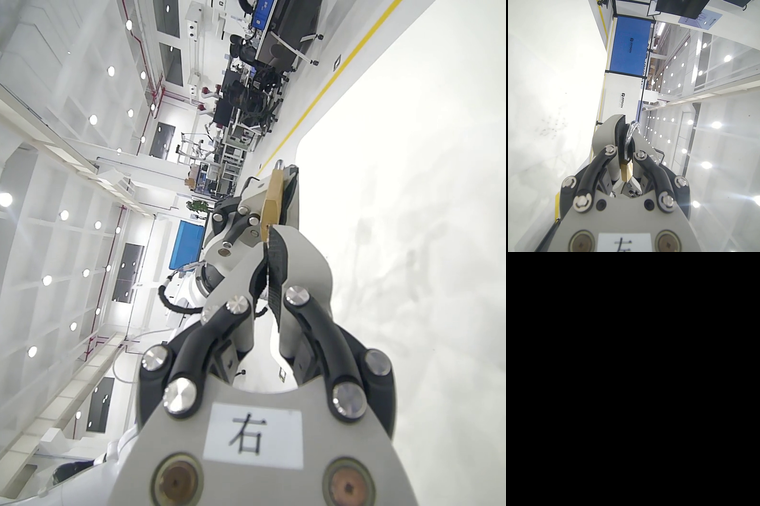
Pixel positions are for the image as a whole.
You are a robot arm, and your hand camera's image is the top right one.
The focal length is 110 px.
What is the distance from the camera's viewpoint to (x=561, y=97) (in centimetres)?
26.8

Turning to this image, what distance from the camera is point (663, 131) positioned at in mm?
6857

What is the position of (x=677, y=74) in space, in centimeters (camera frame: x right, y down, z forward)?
(224.5, -266.1, 589.0)

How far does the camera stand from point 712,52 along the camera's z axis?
163.44 inches

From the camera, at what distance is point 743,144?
10.870 feet

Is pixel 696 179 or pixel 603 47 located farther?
pixel 696 179

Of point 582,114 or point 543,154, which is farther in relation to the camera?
point 582,114

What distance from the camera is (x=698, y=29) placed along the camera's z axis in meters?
2.856

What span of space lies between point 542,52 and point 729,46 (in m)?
5.323

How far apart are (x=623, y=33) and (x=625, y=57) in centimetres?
61.8

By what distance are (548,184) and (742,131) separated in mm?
4680

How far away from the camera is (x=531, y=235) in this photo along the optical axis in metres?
0.243

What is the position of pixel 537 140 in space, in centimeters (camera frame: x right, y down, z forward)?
(-19.5, 2.9, 21.3)

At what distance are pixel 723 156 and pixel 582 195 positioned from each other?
16.071 feet

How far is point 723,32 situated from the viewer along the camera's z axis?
2.593 metres

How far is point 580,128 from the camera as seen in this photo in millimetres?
433

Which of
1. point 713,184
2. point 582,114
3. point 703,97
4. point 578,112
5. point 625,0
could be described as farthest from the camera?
point 703,97

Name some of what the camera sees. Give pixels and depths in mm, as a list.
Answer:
- lock (625, 170): 110 mm
